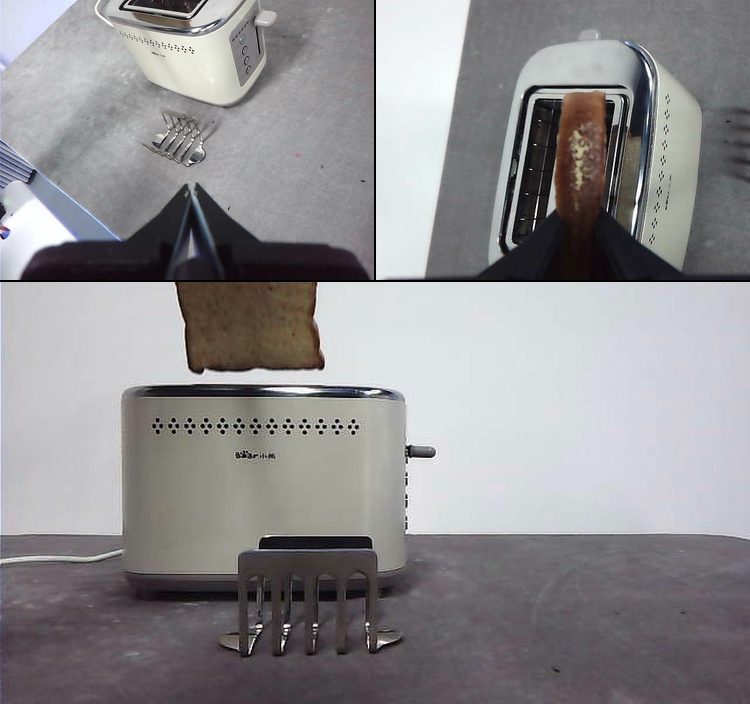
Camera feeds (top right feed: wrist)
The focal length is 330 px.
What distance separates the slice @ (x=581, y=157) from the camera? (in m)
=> Depth: 0.107 metres.
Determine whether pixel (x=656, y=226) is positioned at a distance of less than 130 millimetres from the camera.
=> no
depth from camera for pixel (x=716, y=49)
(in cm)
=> Pixel (x=716, y=49) sits about 41.0 centimetres away.
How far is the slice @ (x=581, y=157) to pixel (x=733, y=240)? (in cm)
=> It comes to 34.1 centimetres.
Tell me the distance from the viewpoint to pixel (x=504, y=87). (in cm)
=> About 62.4 centimetres from the camera.
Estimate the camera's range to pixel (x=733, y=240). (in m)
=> I'd say 0.369 metres.
